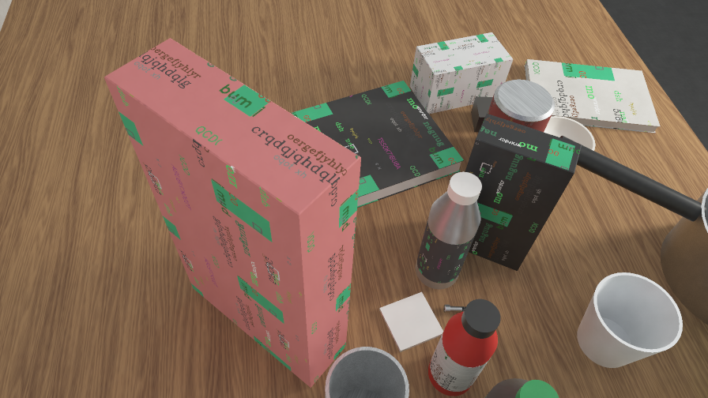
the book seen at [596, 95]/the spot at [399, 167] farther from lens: book seen at [596, 95]
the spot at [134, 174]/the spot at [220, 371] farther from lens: spot at [134, 174]
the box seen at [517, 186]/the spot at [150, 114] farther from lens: box seen at [517, 186]
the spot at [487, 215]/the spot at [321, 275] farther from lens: spot at [487, 215]
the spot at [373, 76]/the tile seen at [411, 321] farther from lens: spot at [373, 76]
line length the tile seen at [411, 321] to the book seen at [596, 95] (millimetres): 473
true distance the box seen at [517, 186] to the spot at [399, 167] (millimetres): 194
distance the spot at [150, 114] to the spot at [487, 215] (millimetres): 371
